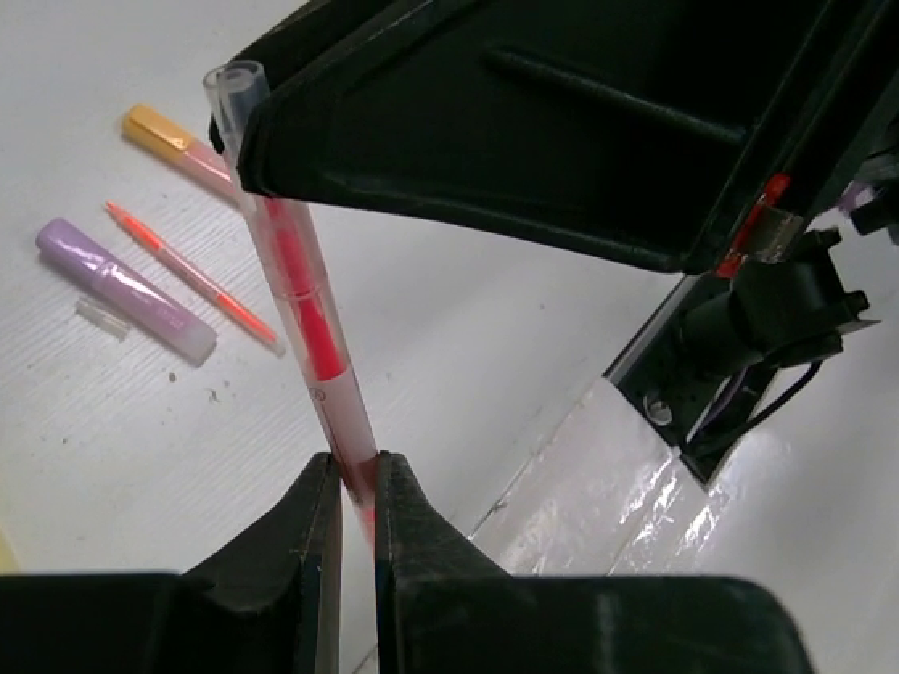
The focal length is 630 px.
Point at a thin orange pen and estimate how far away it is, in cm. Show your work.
Position in the image: (192, 272)
Edges: (105, 204), (279, 348)
Apparent size = √((279 − 105)² + (348 − 204)²) = 226 px
Actual size ≈ 14.3 cm
Distance = focal length × actual size / apparent size = 630 × 14.3 / 226 = 39.9 cm
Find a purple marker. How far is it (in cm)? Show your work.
Position in the image: (127, 290)
Edges: (39, 230), (210, 354)
Apparent size = √((210 − 39)² + (354 − 230)²) = 211 px
Actual size ≈ 12.1 cm
Distance = focal length × actual size / apparent size = 630 × 12.1 / 211 = 36.1 cm
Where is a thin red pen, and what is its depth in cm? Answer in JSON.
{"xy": [301, 306], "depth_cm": 11.1}
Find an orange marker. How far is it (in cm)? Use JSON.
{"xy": [168, 137], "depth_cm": 41.2}
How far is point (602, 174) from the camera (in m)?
0.10
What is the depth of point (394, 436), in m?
0.43
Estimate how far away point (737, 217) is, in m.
0.11
